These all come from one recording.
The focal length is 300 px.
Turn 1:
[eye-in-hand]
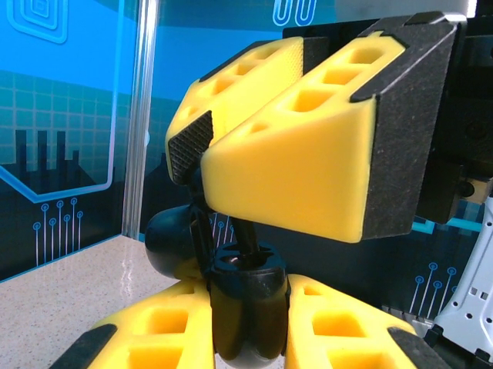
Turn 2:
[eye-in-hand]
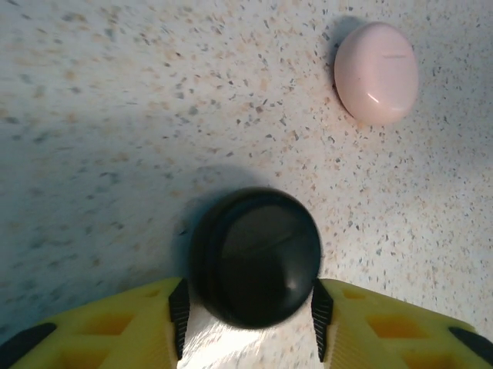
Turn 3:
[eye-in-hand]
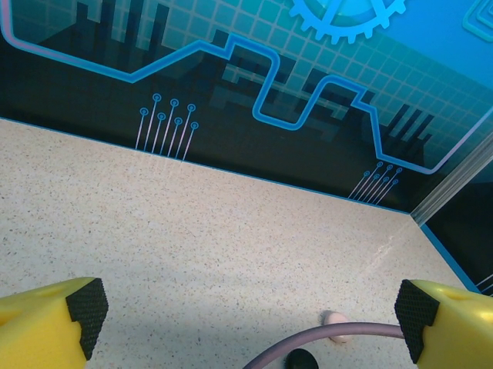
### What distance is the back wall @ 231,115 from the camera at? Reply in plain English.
26.7 inches.

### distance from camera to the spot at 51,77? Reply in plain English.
That's 22.5 inches.

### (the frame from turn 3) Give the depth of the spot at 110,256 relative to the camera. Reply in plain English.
17.6 inches from the camera.

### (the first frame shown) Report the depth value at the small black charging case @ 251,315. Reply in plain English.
2.8 inches, roughly.

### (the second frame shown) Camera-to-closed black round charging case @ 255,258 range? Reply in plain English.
It's 3.9 inches away.

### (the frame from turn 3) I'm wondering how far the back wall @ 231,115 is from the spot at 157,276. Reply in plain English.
roughly 15.1 inches

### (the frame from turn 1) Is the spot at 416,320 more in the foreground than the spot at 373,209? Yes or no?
No

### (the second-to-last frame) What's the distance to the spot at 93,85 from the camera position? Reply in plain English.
Maybe 3.7 inches.

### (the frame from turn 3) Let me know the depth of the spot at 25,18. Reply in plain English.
19.9 inches from the camera.

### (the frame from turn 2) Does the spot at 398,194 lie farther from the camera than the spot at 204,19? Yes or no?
Yes

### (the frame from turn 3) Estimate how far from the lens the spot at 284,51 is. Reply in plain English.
It's about 23.7 inches away.

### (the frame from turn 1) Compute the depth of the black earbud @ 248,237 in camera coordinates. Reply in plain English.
Depth: 3.1 inches.

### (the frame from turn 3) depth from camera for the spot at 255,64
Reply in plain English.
Roughly 24.1 inches.

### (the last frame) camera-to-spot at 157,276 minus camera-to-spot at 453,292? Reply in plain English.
It's 14.7 inches farther away.

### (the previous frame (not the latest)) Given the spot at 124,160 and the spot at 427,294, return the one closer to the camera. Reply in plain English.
It's the spot at 124,160.

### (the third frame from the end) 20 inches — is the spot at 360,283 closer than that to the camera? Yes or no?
No

